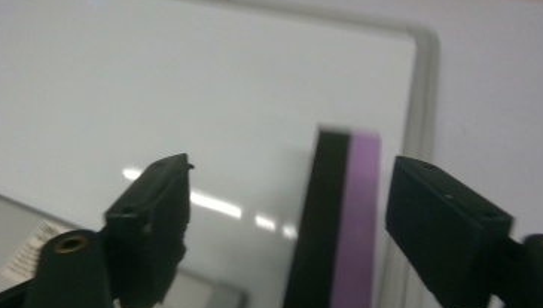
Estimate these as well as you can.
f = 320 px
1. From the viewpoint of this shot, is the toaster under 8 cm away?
I can't spot any toaster.
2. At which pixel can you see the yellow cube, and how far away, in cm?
I can't see the yellow cube here.
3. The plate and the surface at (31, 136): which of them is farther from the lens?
There isn't a plate in this view.
